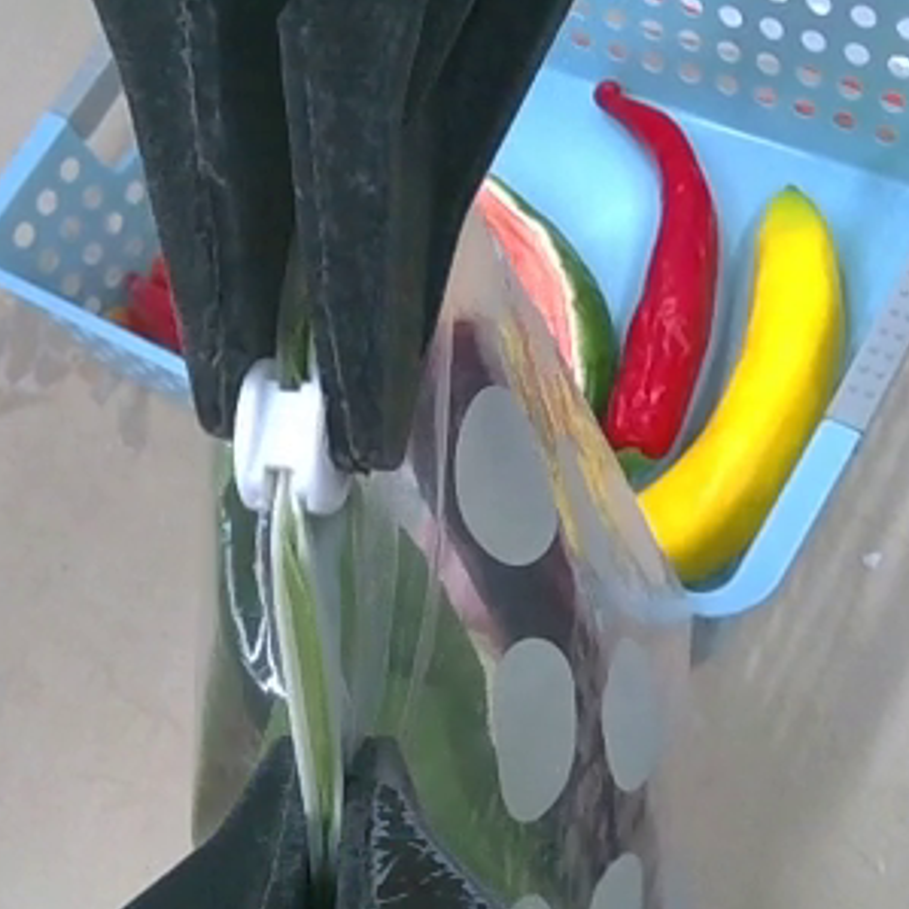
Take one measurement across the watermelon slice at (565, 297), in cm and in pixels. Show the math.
True size ≈ 7.8 cm
Edge pixels: (501, 184), (612, 379)
Size in the image = √((612 − 501)² + (379 − 184)²) = 224 px
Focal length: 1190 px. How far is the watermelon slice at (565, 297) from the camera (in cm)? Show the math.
Distance from the camera = focal length × true size ÷ size in the image = 1190 × 7.8 ÷ 224 = 41.4 cm
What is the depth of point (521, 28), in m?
0.121
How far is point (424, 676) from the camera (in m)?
0.164
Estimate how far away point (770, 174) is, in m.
0.432
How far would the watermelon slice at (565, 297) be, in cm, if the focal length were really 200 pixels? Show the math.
Distance from the camera = focal length × true size ÷ size in the image = 200 × 7.8 ÷ 224 = 7.0 cm
